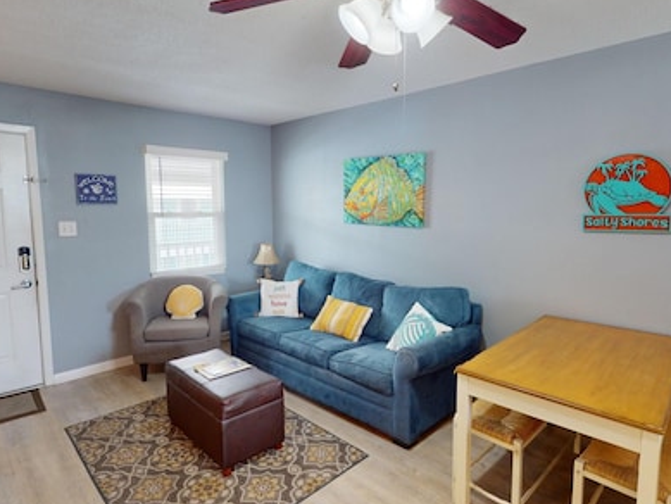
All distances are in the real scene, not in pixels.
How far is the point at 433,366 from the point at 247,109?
2.86 m

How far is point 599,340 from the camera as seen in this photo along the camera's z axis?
2166 mm

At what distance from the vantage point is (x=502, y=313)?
2.88m

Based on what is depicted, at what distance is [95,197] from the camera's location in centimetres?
360

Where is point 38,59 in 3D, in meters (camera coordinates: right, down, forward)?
(-1.83, -1.20, 2.62)

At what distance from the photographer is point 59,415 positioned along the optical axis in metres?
2.99

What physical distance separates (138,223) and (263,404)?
91.8 inches

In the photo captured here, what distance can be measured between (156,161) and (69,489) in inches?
107

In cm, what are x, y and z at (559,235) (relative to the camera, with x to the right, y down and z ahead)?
(145, -11, 257)

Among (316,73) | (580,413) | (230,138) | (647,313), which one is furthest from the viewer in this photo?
(230,138)

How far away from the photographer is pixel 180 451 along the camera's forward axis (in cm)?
254

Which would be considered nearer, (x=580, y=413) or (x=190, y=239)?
(x=580, y=413)

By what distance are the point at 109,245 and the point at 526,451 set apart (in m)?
3.62

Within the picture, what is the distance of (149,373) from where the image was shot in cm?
369

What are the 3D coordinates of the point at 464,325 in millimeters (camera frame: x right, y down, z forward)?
(928, 519, 2889)

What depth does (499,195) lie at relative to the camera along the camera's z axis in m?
2.85

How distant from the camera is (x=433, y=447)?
2.52m

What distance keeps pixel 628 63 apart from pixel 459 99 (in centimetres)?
106

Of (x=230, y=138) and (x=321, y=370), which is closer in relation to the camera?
(x=321, y=370)

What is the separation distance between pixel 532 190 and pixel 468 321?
1.00m

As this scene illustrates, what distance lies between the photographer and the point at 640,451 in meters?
1.39

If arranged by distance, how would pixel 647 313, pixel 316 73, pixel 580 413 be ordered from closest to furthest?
1. pixel 580 413
2. pixel 647 313
3. pixel 316 73

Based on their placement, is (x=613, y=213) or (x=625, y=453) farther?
(x=613, y=213)
